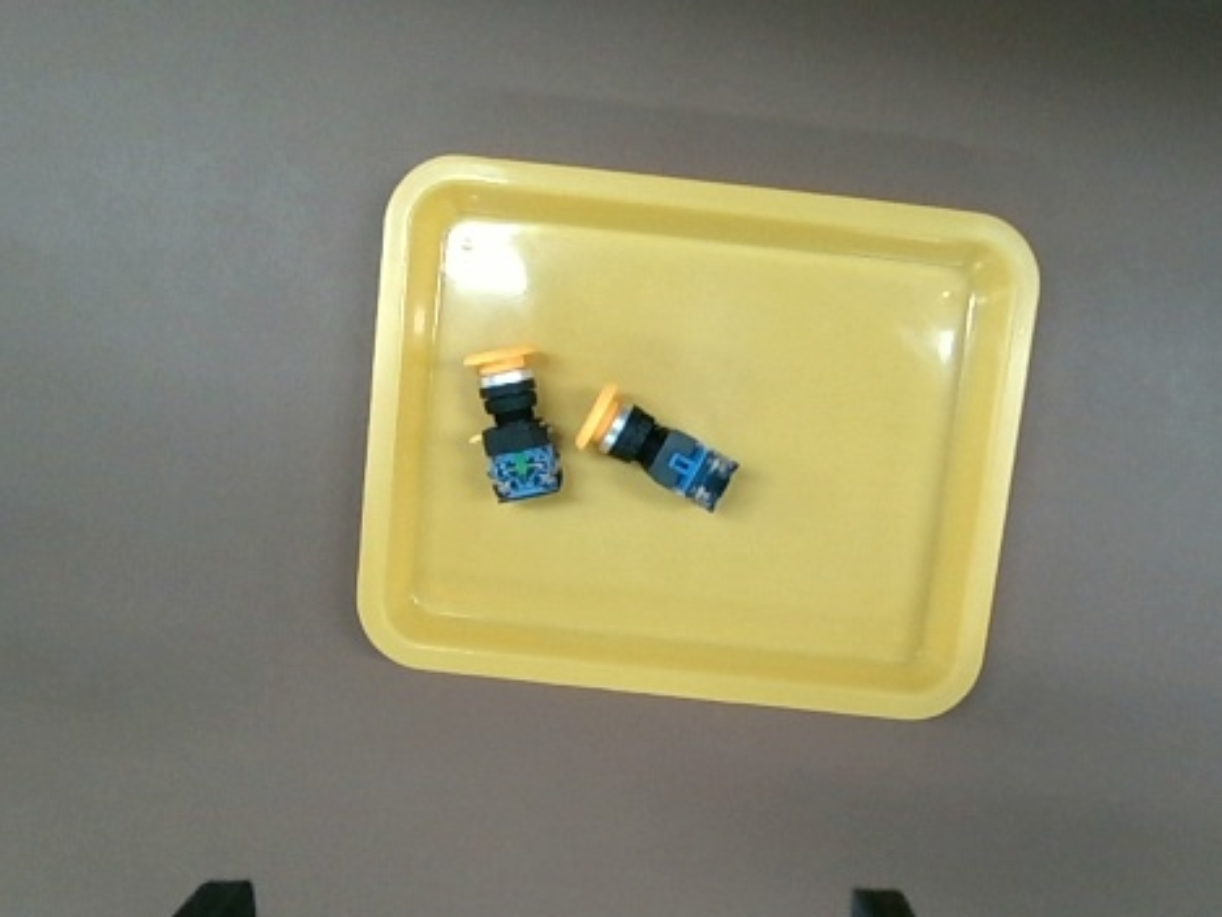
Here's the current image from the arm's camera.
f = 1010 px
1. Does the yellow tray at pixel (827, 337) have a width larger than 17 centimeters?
Yes.
